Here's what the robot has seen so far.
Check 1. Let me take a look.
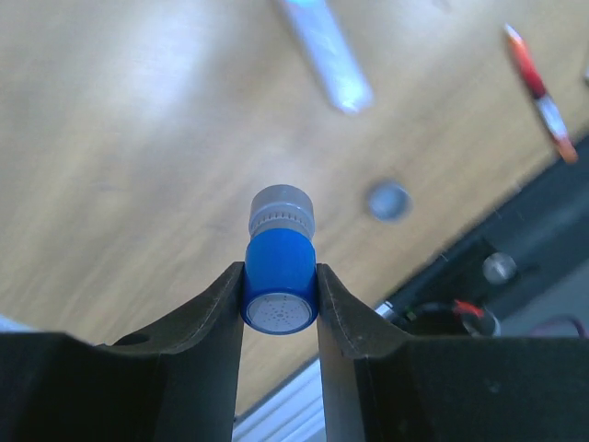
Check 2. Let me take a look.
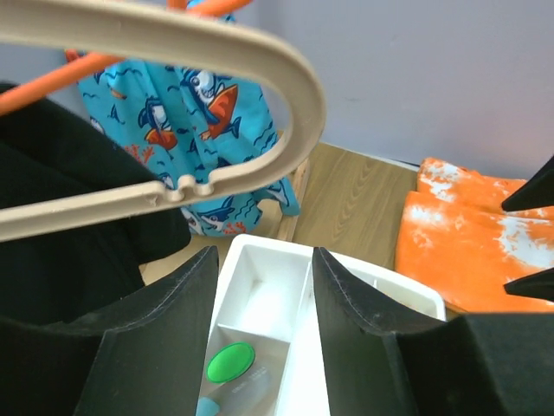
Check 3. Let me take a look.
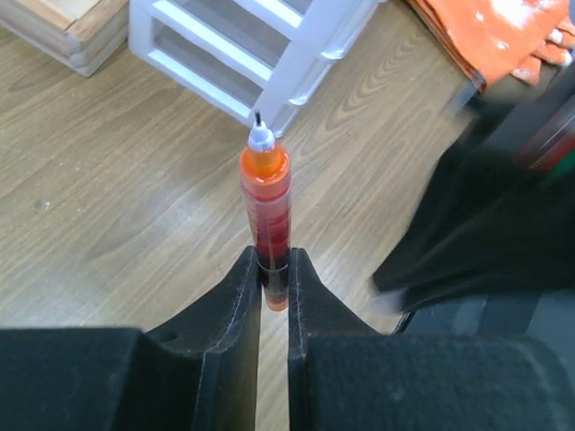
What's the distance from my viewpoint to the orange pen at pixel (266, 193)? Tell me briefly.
Around 8.7 cm.
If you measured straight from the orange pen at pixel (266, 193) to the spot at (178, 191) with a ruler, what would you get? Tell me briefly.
About 30.4 cm, straight-line.
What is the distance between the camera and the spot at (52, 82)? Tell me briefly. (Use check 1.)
Depth: 23.1 cm.
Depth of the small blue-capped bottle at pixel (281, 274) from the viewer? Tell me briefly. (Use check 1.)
Roughly 12.2 cm.
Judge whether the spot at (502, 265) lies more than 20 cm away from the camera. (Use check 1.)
Yes.
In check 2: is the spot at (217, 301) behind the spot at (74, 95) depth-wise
No.
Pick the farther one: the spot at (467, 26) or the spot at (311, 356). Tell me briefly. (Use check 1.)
The spot at (311, 356) is the more distant one.
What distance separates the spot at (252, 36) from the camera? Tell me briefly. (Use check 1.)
The depth is 23.0 cm.
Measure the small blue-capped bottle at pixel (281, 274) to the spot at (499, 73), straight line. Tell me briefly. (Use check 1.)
Around 23.9 cm, point to point.
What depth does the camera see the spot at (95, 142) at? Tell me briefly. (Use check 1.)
Estimated at 25.2 cm.
